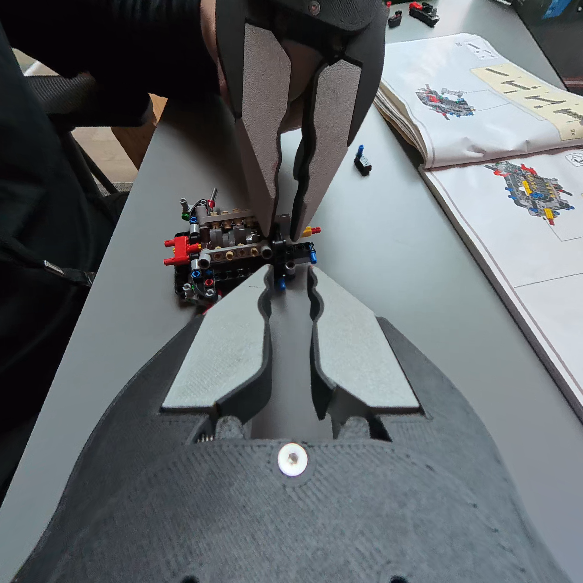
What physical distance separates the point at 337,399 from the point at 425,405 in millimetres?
23

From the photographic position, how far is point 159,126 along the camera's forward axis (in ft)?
0.903

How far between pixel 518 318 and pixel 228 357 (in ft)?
0.657

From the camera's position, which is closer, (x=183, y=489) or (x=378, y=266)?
(x=183, y=489)

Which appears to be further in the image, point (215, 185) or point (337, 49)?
point (215, 185)

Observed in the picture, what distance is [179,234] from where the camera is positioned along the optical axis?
0.606 feet

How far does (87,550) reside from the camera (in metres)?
0.039

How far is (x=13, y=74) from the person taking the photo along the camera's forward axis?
0.199 meters

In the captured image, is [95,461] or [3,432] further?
[3,432]

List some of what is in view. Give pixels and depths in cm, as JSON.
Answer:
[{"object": "black beam", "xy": [298, 250], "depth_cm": 16.9}, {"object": "lego assembly", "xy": [232, 249], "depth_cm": 16.0}, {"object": "red connector", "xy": [180, 246], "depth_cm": 16.9}, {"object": "grey table", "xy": [394, 240], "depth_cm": 20.3}, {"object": "open instruction booklet", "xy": [492, 132], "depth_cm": 24.2}]

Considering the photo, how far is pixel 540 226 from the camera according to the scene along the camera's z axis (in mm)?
200

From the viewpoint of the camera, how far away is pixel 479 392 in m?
0.152

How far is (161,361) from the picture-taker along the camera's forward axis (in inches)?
2.98

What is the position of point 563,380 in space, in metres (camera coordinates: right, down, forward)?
(0.167, 0.055, 0.150)

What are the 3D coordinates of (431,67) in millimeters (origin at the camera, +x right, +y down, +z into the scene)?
(183, -292, 319)

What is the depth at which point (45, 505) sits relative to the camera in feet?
0.426

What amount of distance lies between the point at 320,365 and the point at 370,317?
3.2cm

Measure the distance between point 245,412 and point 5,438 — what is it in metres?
0.307
